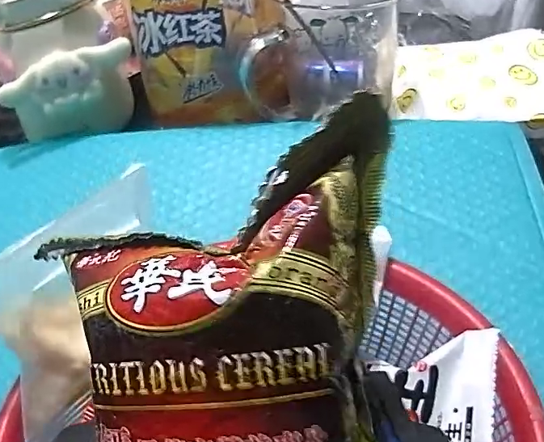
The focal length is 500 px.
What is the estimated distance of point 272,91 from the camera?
329mm

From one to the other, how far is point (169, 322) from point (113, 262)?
0.072ft

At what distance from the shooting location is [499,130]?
11.89 inches

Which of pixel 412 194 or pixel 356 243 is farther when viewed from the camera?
pixel 412 194

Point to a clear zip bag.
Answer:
[53,298]

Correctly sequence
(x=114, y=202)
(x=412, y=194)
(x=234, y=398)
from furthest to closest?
(x=412, y=194), (x=114, y=202), (x=234, y=398)

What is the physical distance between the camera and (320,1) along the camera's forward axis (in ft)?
1.040

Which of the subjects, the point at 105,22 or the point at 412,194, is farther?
the point at 105,22

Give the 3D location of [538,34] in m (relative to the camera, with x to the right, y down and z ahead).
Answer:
(0.216, -0.154, 0.343)

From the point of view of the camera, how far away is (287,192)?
94 mm

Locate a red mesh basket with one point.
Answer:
[531, 427]

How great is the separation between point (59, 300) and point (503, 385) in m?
0.145

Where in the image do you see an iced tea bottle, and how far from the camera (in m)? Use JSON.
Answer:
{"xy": [183, 23], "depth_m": 0.303}

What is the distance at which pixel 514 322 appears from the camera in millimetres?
210

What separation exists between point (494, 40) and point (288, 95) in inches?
7.09

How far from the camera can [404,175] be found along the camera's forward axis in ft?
0.921

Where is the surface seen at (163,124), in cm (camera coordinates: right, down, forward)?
(-8.1, -7.3, 36.4)

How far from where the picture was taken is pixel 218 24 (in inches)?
11.68

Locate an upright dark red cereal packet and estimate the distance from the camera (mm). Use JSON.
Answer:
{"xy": [239, 395], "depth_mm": 74}

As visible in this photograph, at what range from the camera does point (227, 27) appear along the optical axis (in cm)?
29.7

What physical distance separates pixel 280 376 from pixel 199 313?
16 millimetres

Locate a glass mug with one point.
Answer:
(328,48)
